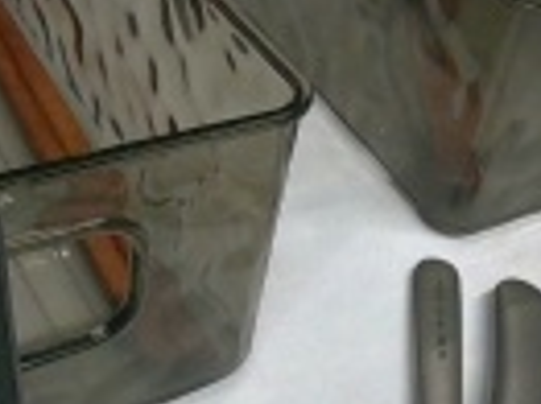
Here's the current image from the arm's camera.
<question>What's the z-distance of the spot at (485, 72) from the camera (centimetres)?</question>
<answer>22.2</answer>
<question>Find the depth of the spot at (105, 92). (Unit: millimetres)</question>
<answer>253</answer>
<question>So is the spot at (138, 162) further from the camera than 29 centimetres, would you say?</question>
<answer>No.</answer>
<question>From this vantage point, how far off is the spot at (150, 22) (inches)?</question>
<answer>8.5</answer>
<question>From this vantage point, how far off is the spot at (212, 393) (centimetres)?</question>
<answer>20.7</answer>
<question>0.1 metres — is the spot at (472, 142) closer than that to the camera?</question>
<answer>No.</answer>
